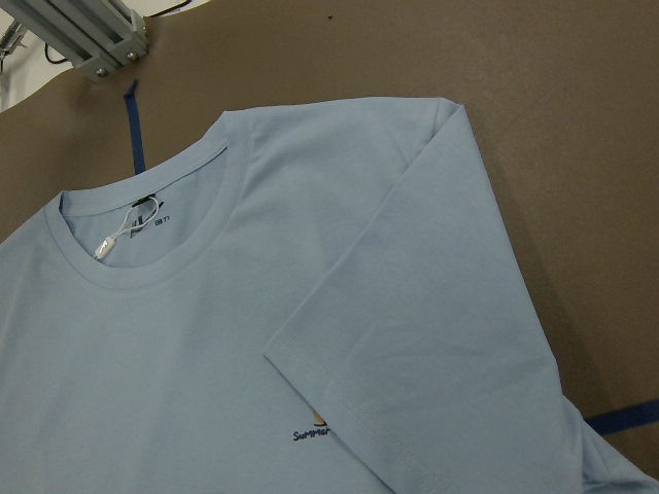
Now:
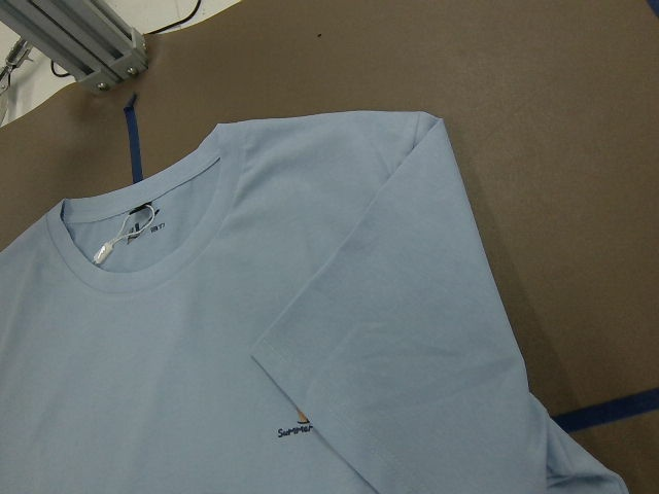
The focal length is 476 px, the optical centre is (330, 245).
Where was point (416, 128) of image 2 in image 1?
[436, 115]
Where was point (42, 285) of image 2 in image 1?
[41, 281]
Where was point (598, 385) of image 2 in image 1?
[634, 386]
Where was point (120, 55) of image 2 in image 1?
[120, 38]
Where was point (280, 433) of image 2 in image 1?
[296, 436]
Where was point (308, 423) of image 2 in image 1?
[325, 426]
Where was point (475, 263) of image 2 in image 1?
[501, 258]
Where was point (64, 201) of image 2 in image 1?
[62, 193]
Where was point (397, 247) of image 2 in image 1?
[418, 241]
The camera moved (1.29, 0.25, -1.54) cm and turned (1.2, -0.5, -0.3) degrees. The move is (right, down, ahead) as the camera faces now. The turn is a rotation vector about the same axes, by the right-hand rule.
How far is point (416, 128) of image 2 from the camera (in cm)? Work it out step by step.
Match in image 1: (436, 115)
Lens distortion: small
Without the rotation = (436, 115) rotated by (-1.2, 0.5, 0.3) degrees = (440, 126)
Parallax in x = 440 − 416 = 24 px
Pixels from centre = 440 − 330 = 110 px
Depth = (focal length × move right − pixels from centre × move ahead) / parallax = (476 × 1.29 − 110 × (-1.54)) / 24 = (614.04 − (-169.4)) / 24 = 783.44 / 24 = 32.6 cm
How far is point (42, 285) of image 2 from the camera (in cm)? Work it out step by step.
Match in image 1: (41, 281)
Lens distortion: small
Without the rotation = (41, 281) rotated by (-1.2, 0.5, 0.3) degrees = (46, 289)
Parallax in x = 46 − 42 = 4 px, too small to triangulate
Estimated depth ≈ 40.4 cm
